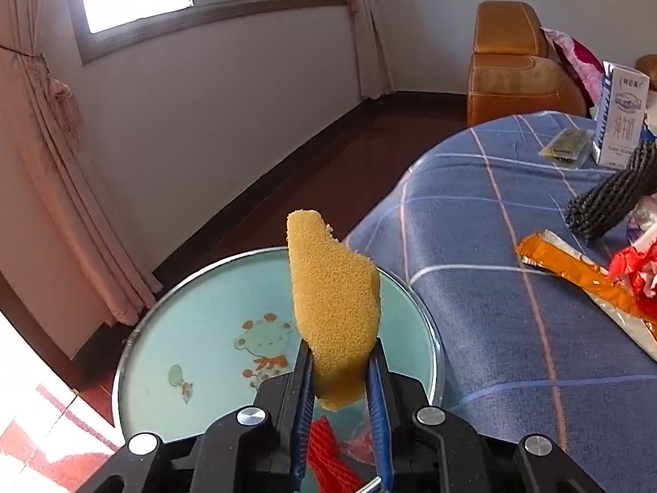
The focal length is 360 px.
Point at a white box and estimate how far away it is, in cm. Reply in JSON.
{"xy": [624, 134], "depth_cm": 30.6}
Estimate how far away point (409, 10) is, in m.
2.046
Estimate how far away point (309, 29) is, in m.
1.682
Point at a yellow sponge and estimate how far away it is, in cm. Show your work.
Location: (333, 282)
Opposite edges: (294, 313), (379, 304)
Span in pixels = √((379 - 294)² + (313 - 304)²) = 85 px
Actual span ≈ 2.9 cm
Depth = focal length × actual span / span in pixels = 360 × 2.9 / 85 = 12.3 cm
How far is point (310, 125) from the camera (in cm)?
192.8
